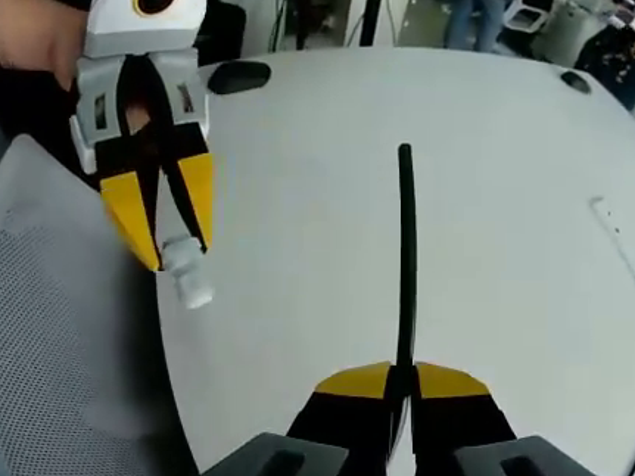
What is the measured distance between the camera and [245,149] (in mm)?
365

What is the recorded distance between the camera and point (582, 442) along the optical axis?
0.177 m

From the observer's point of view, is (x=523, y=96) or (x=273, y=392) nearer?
(x=273, y=392)

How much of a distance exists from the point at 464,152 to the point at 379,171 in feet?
0.438

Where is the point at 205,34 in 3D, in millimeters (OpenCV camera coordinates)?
(-558, -867, 1117)

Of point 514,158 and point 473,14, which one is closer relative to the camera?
point 514,158

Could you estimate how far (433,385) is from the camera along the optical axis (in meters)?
0.082

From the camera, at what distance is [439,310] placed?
0.875 feet

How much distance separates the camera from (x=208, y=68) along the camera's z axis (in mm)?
467

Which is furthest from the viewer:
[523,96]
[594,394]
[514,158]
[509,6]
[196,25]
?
[509,6]

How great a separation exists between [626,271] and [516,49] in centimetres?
305.4

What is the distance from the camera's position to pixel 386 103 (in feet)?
1.386

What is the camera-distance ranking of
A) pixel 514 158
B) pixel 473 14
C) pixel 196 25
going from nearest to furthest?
pixel 196 25 < pixel 514 158 < pixel 473 14

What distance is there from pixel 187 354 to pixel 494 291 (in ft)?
0.974

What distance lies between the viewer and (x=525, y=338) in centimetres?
24.6

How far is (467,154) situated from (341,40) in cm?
186.6

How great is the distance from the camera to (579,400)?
203 millimetres

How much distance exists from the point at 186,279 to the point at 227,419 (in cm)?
15.4

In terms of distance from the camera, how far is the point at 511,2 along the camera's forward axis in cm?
147.8

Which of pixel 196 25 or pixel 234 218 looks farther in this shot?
pixel 234 218

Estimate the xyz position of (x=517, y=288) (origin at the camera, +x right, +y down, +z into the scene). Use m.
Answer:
(0.205, 0.057, 0.275)

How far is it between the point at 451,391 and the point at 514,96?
2.013ft

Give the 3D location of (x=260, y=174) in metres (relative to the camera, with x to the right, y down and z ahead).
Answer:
(-0.067, -0.070, 0.344)
